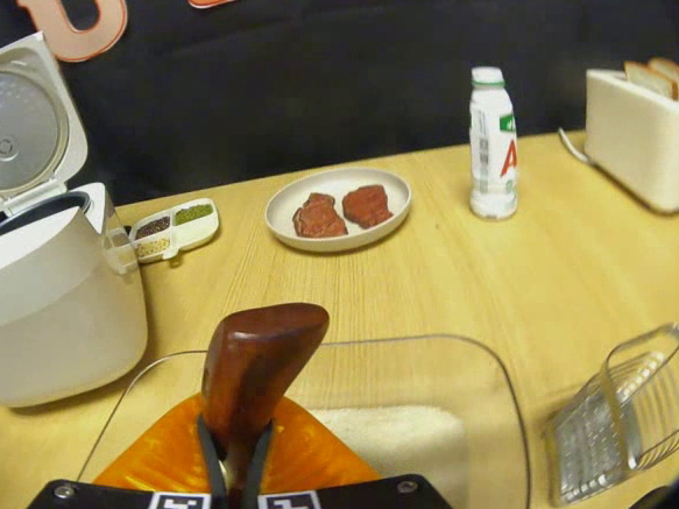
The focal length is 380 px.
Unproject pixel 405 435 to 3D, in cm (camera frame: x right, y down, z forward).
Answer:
(5.7, 14.4, 23.7)

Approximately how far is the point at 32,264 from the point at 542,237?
493 millimetres

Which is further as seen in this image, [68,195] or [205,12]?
[205,12]

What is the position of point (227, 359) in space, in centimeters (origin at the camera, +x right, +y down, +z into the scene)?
(-2.6, 3.0, 8.6)

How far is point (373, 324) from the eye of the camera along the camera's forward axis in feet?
1.11

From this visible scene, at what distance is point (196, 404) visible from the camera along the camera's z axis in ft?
0.39

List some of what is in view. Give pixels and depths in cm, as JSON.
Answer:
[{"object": "wooden table", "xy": [485, 277], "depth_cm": 36.2}]

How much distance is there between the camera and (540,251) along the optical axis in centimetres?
37.4

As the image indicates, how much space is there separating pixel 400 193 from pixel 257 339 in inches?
18.15

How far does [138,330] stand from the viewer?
0.972ft

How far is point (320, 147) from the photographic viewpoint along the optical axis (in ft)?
2.37

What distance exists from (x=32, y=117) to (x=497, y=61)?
784 mm

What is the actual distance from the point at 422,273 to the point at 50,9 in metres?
0.92

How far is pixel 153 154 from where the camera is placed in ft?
2.39

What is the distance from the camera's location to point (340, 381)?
0.947 feet

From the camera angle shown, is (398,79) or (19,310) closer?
(19,310)

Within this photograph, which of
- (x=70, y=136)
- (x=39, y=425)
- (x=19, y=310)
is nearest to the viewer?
(x=19, y=310)

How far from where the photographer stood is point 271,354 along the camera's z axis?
8.7 cm
